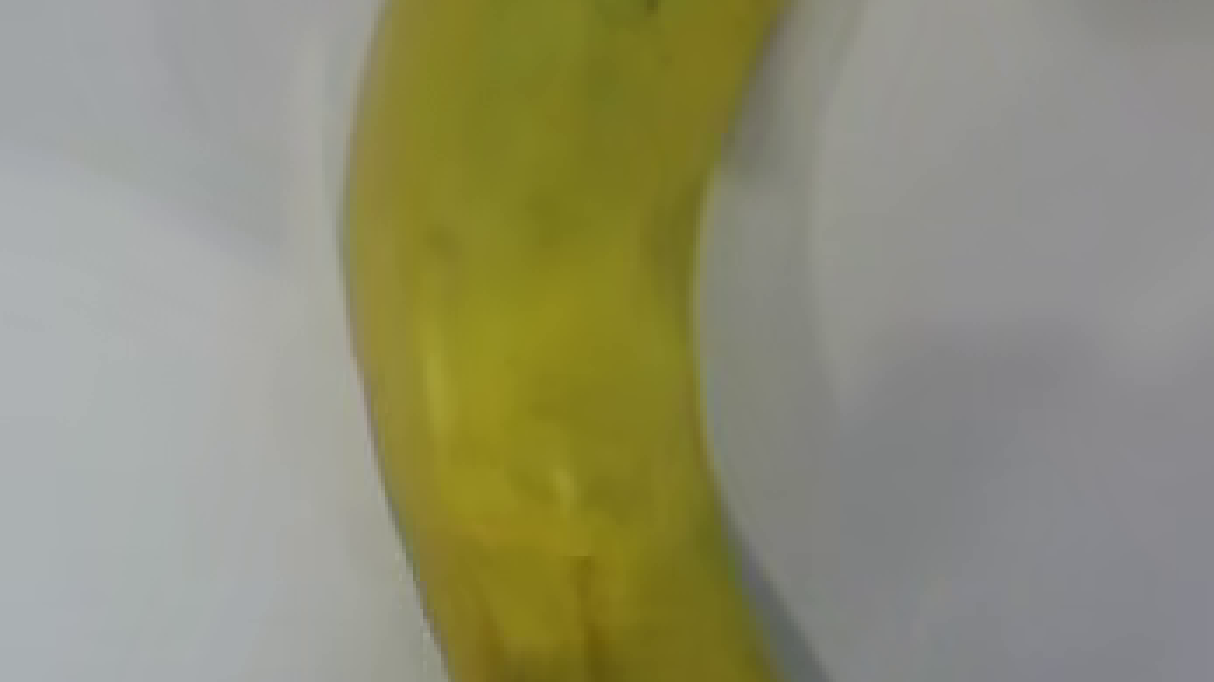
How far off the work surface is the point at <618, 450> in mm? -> It's 38 millimeters up.
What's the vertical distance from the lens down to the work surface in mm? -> The camera is at 199 millimeters.
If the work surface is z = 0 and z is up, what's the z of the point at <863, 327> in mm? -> Its height is 0 millimeters.
